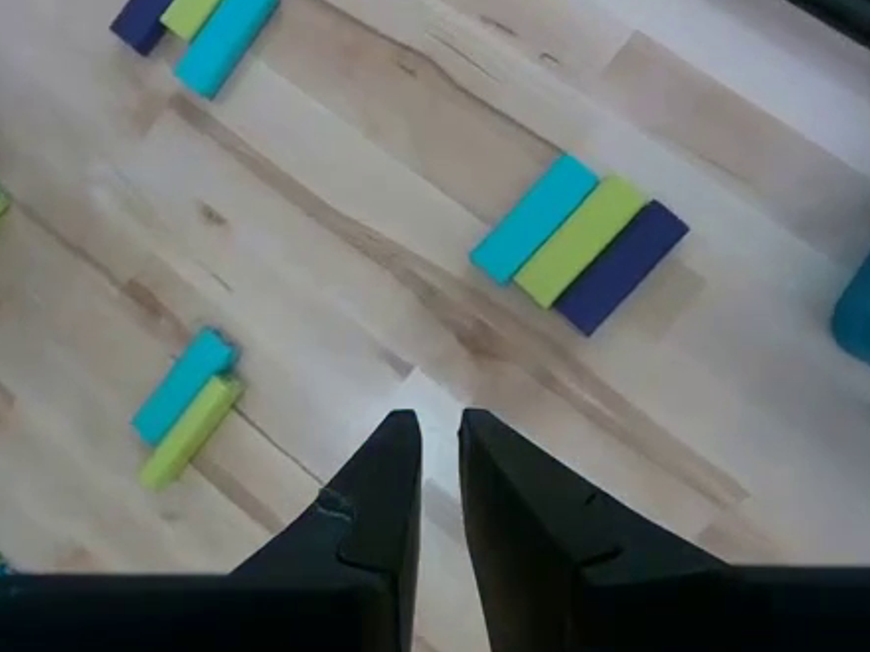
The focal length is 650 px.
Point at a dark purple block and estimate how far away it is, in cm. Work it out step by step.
Location: (627, 259)
Opposite edges: (570, 322), (671, 214)
Apparent span = √((671 − 570)² + (322 − 214)²) = 148 px
Real span ≈ 7.5 cm
Depth = focal length × real span ÷ apparent span = 650 × 7.5 ÷ 148 = 32.9 cm
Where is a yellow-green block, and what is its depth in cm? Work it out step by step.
Location: (615, 202)
Opposite edges: (530, 293), (630, 186)
Apparent span = √((630 − 530)² + (293 − 186)²) = 146 px
Real span ≈ 7.5 cm
Depth = focal length × real span ÷ apparent span = 650 × 7.5 ÷ 146 = 33.4 cm
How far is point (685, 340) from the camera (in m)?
0.338
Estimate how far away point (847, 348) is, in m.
0.317
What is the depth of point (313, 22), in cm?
38.2
